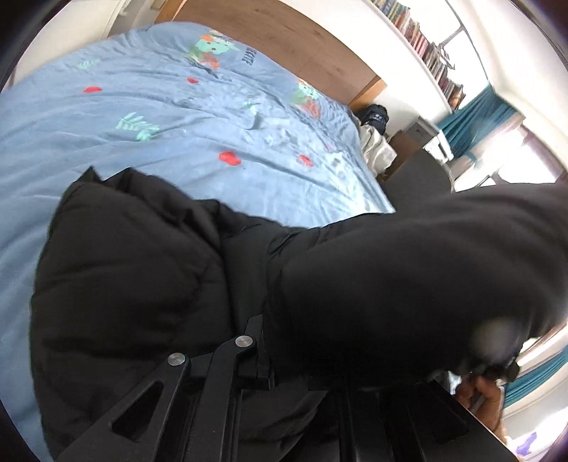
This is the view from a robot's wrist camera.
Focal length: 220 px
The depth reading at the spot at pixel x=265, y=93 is 0.747 m.
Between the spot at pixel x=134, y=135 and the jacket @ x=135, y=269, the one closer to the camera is the jacket @ x=135, y=269.
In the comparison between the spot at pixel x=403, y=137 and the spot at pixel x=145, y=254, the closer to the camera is the spot at pixel x=145, y=254.
